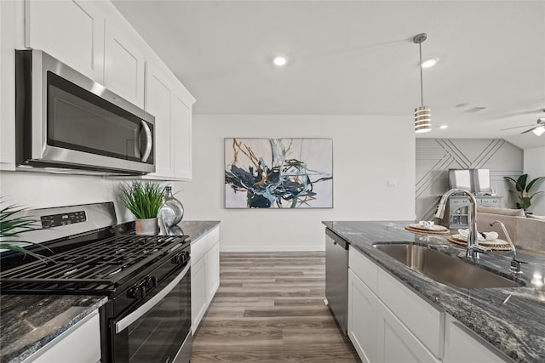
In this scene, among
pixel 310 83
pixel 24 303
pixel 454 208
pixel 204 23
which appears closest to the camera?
pixel 24 303

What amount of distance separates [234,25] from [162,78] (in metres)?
0.75

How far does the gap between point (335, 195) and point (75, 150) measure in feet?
13.5

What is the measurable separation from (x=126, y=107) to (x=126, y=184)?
31.6 inches

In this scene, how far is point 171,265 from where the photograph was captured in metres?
1.34

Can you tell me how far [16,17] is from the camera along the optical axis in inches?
34.9

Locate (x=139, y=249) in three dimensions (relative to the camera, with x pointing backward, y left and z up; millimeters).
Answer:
(-1345, 743, -380)

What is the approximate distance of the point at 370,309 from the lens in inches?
58.2

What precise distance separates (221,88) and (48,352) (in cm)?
326

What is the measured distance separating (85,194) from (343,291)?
199 centimetres

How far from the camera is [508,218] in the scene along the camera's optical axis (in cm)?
276

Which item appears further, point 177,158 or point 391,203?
point 391,203

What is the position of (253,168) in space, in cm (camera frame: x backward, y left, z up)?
(-448, 36, 24)

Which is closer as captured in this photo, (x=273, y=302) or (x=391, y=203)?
(x=273, y=302)

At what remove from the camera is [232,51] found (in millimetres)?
2416

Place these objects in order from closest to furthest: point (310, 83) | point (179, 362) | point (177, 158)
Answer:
point (179, 362)
point (177, 158)
point (310, 83)

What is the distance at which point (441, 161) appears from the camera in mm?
7070

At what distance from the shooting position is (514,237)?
2.71 metres

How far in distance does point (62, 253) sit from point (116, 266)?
0.46 meters

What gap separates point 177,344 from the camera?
4.58 ft

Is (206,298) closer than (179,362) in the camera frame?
No

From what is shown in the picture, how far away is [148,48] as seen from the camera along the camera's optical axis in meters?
1.75

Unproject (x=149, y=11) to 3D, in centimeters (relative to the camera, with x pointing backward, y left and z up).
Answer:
(-185, 95, 131)
